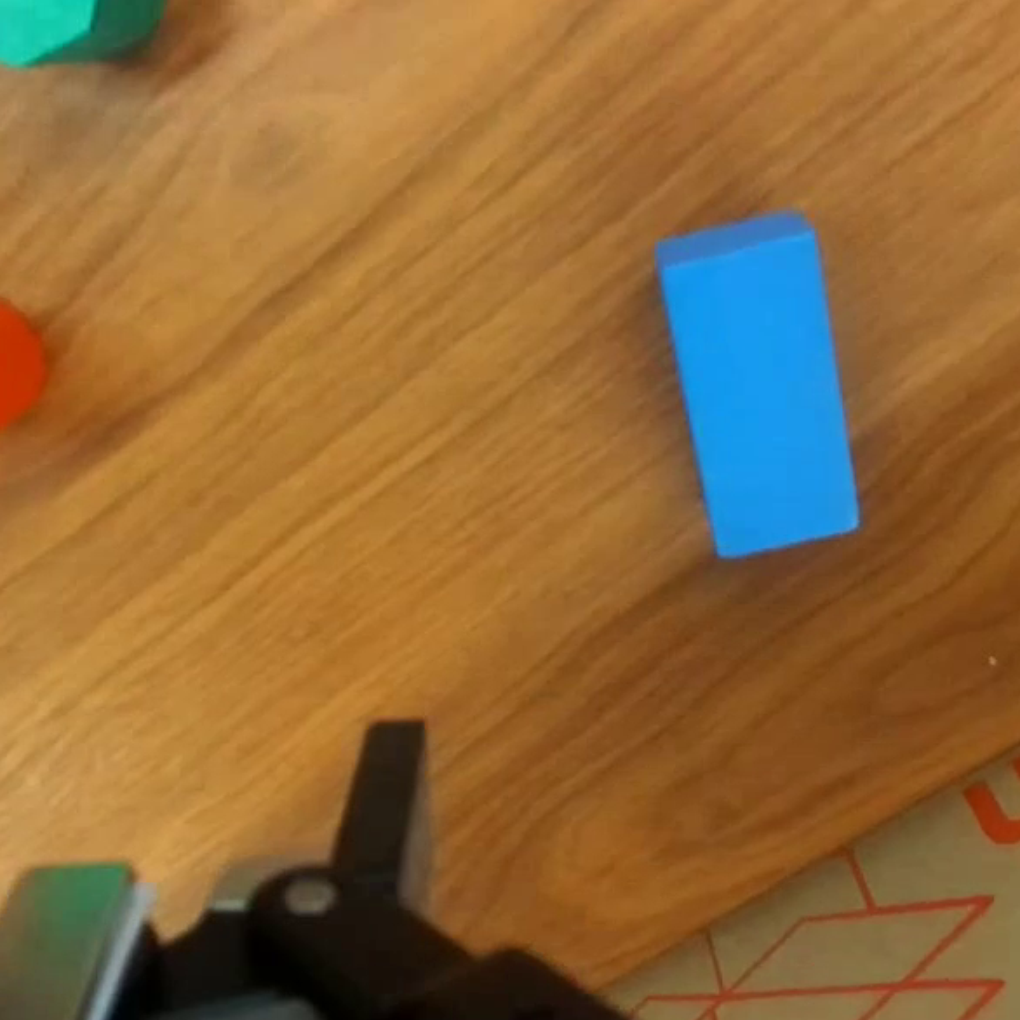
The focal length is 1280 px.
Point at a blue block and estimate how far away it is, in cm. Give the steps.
Pixel: (738, 272)
Opposite edges: (731, 226), (793, 543)
Span in the image = sqrt((793 - 731)^2 + (543 - 226)^2) = 323 px
True span ≈ 6.2 cm
Depth = focal length * true span / span in the image = 1280 * 6.2 / 323 = 24.6 cm
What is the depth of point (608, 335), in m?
0.285
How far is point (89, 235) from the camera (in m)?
0.282
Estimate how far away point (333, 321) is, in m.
0.287
